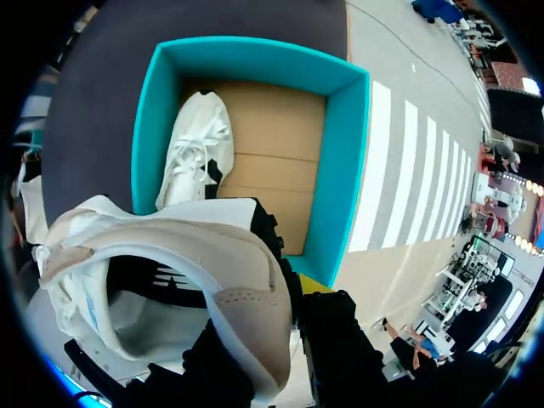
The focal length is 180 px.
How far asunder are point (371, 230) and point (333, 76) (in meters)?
1.330

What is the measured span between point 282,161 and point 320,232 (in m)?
0.150

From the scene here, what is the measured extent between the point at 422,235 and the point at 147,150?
7.446 ft

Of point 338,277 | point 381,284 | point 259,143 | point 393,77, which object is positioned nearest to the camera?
point 259,143

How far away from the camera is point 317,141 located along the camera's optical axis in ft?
1.092

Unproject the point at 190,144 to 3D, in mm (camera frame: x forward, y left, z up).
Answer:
(206, 125, 86)

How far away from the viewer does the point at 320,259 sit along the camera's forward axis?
1.031 ft

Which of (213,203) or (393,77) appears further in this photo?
(393,77)

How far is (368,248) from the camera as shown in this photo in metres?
1.432

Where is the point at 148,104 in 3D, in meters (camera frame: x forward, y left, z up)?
(0.149, 0.173, 0.134)

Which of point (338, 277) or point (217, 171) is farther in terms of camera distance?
point (338, 277)

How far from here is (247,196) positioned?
1.104 ft

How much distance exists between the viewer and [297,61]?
7.52 inches

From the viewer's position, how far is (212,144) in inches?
8.58

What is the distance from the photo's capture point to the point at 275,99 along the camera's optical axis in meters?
0.291

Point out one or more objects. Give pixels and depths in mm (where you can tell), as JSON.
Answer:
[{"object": "shoebox", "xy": [342, 170], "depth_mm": 260}, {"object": "shoe", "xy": [169, 255]}]

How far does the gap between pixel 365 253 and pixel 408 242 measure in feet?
1.767

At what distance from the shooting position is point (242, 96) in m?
0.277
